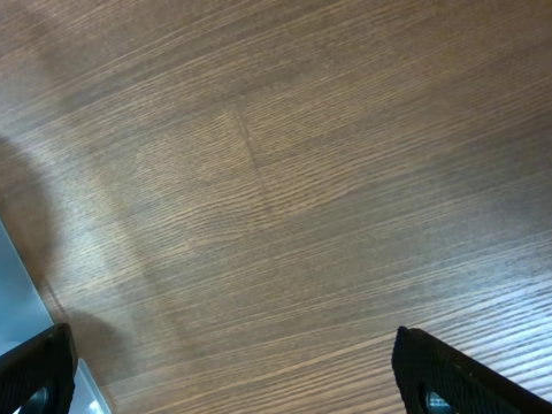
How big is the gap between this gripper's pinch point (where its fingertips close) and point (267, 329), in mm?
231

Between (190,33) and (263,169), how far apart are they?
12.4 cm

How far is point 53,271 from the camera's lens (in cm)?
31.4

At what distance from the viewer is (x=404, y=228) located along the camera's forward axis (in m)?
0.305

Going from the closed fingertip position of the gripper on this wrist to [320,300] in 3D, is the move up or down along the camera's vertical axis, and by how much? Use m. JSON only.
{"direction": "down", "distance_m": 0.043}

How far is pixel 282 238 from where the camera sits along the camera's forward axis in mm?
308

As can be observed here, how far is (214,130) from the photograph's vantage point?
0.301 metres

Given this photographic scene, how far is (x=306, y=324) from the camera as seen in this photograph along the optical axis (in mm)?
314

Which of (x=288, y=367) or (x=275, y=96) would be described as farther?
(x=288, y=367)

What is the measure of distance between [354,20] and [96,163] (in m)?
0.239

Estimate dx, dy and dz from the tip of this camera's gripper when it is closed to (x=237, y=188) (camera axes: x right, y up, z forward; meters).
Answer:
(-0.024, 0.050, 0.210)

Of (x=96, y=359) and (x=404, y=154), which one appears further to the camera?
(x=96, y=359)

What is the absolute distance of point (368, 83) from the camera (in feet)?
0.969

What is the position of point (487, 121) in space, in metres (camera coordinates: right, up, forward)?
(0.160, 0.065, 0.296)

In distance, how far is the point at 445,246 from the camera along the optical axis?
1.003 feet

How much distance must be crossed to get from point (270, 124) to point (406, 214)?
12.9 cm

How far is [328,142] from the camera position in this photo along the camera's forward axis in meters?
0.300

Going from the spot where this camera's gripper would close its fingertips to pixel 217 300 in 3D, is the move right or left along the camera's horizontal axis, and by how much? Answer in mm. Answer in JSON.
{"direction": "left", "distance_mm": 41}

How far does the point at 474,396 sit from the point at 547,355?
0.315m

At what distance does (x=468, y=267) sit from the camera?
0.307 metres

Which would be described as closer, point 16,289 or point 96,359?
point 16,289

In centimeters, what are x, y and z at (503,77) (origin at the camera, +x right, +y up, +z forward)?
(17.0, 9.7, 29.3)

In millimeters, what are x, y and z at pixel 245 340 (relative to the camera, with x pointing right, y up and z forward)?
(-26, -114, 316)

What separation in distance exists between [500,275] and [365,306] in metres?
0.107

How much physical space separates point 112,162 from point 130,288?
0.358 ft
